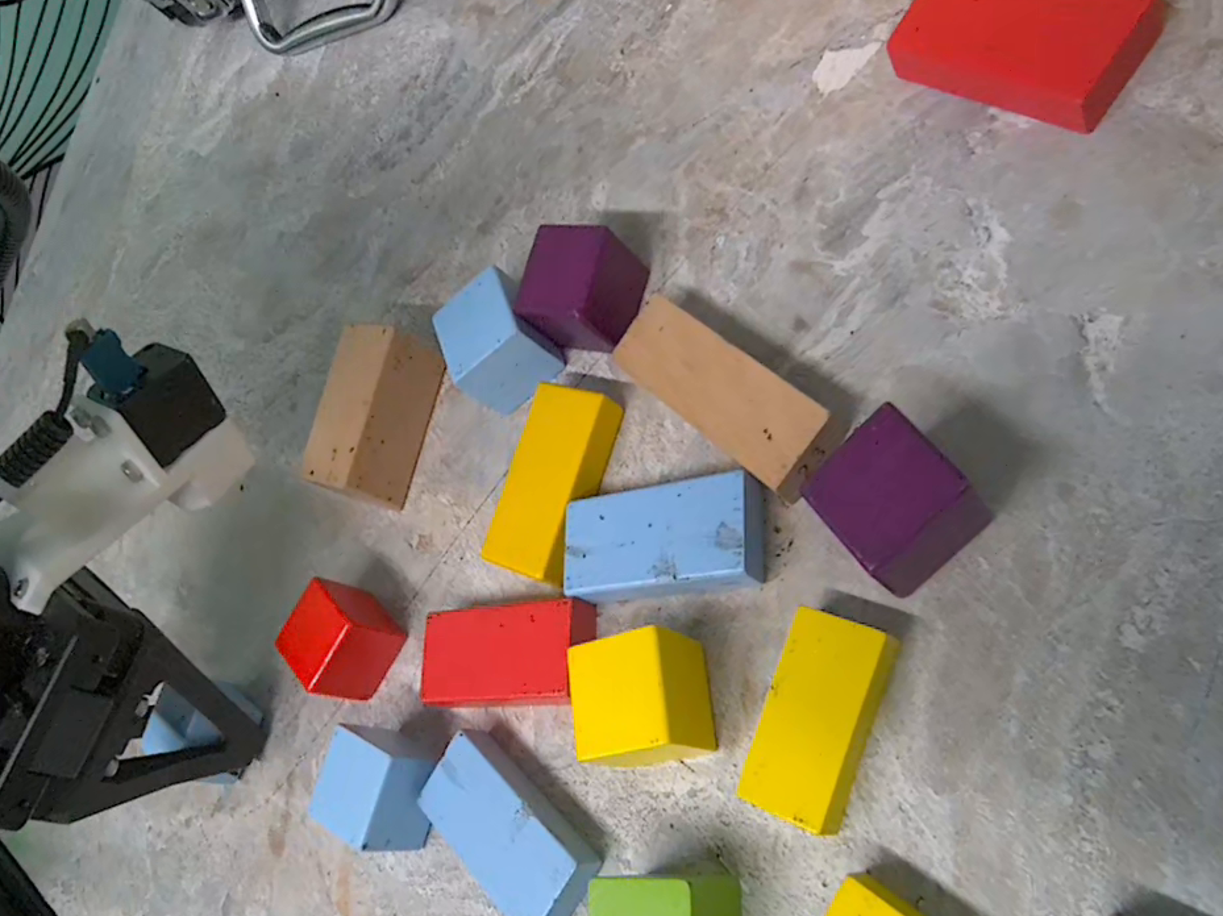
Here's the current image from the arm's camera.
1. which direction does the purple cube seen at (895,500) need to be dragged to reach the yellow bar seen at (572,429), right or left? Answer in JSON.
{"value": "left"}
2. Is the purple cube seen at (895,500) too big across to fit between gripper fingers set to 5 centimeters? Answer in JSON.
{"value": false}
